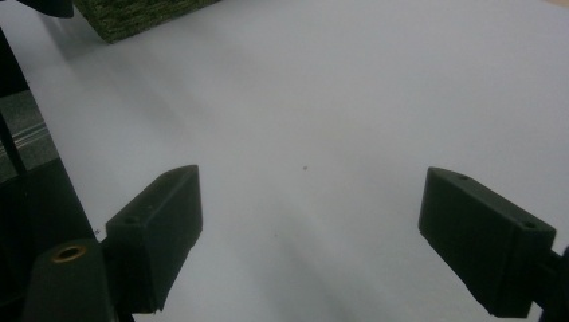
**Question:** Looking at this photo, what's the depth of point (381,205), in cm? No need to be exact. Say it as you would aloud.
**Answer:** nineteen centimetres

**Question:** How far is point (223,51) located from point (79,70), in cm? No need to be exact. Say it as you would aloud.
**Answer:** fourteen centimetres

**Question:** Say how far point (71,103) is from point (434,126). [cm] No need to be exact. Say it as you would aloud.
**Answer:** thirty centimetres

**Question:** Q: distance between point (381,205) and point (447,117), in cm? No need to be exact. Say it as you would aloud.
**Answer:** ten centimetres

